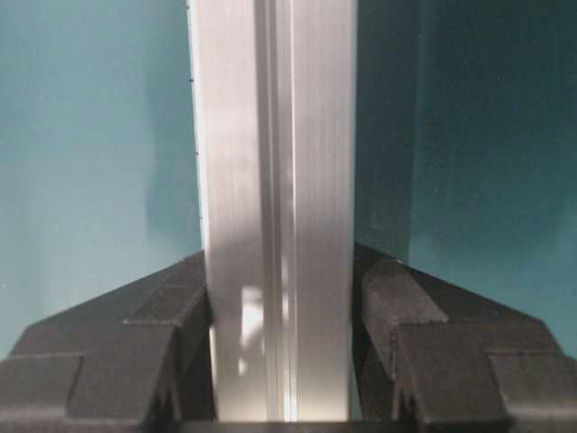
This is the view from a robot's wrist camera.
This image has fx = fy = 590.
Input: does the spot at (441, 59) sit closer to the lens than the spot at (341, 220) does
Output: No.
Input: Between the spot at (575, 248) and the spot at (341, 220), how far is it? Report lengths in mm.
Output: 95 mm.
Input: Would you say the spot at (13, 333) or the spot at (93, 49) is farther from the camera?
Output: The spot at (13, 333).
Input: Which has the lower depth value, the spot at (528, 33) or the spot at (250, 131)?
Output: The spot at (250, 131).
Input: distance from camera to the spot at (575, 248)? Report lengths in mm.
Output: 169 mm.
